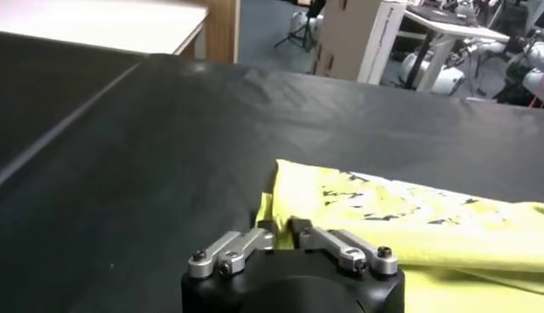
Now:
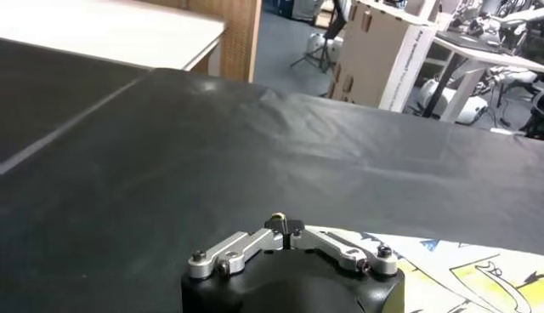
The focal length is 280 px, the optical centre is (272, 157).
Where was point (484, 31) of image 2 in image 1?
[459, 3]
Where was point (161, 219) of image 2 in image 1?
[174, 168]
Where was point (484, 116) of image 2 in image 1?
[462, 87]
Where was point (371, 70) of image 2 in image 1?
[348, 47]
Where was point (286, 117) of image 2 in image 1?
[267, 91]
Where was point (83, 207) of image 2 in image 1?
[115, 163]
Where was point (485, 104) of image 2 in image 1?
[462, 75]
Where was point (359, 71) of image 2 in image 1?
[338, 48]
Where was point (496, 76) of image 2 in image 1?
[469, 48]
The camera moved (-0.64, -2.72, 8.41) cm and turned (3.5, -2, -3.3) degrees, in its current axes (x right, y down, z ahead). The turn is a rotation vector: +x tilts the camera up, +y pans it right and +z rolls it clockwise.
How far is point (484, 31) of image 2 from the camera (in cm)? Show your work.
Same point in image 1: (459, 3)
Lens distortion: small
Without the rotation = (459, 3) rotated by (-3.5, 2, 3.3) degrees = (476, 32)
Shift in x = 476 - 484 = -8 px, too small to triangulate
Estimated depth ≈ 219.5 cm
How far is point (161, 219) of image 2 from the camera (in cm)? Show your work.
Same point in image 1: (174, 168)
Lens distortion: small
Without the rotation = (174, 168) rotated by (-3.5, 2, 3.3) degrees = (184, 180)
Shift in y = 180 - 219 = -39 px
Pixels from centre = 180 - 157 = 23 px
Depth = (focal length · move down - pixels from centre · move ahead) / shift = (280 · (-2.72) - 23 · 8.41) / (-39) = (-761.6 - 193.43) / (-39) = -955.03 / (-39) = 24.5 cm
